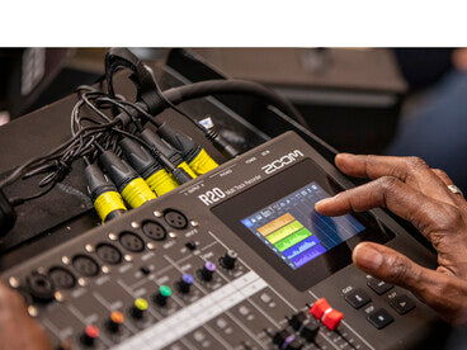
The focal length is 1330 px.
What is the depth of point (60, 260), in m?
1.19
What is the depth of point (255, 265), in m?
1.24
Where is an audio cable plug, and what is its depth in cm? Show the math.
Pixel: (188, 150)
Opposite edges: (160, 126), (212, 169)
Size in the image = √((212 - 160)² + (169 - 126)²) = 67 px
Real size ≈ 6.9 cm
Depth = focal length · real size / size in the image = 1330 · 6.9 / 67 = 137.0 cm
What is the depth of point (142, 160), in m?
1.33
